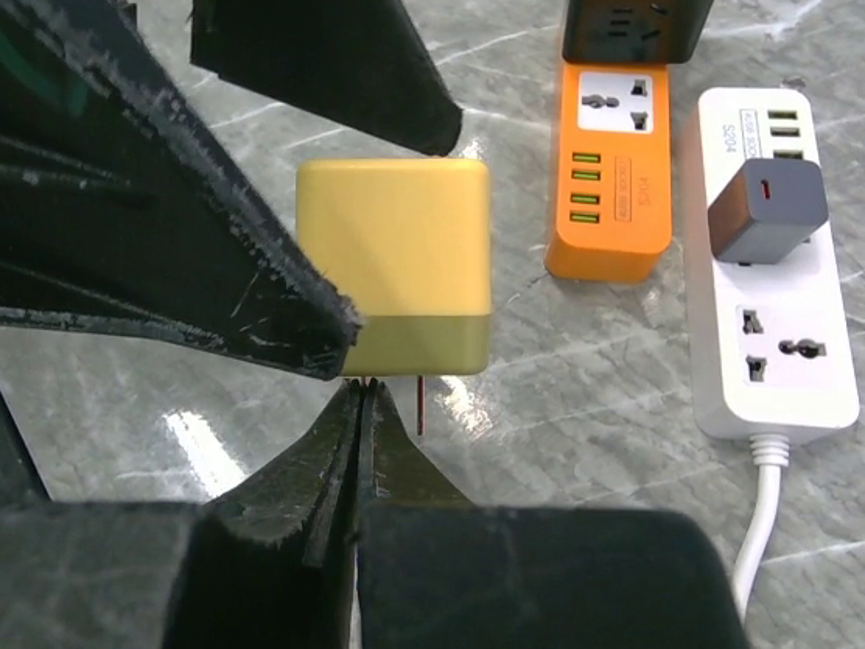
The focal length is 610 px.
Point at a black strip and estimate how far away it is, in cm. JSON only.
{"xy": [644, 0], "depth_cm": 25.6}
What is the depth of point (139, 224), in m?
0.081
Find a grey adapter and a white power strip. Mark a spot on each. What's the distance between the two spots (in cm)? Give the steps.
Grey adapter: pixel (766, 210), depth ≈ 22.2 cm
White power strip: pixel (778, 344), depth ≈ 24.1 cm
Gap in the image plane ≈ 5.2 cm
Depth gap = 24.1 − 22.2 = 1.9 cm
Straight-line distance = √(gap in the image plane² + depth gap²) = √(5.2² + 1.9²) = 5.5 cm
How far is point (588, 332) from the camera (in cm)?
27.9
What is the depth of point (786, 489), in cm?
24.7
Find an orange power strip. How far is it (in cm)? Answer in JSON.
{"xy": [619, 171], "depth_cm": 27.2}
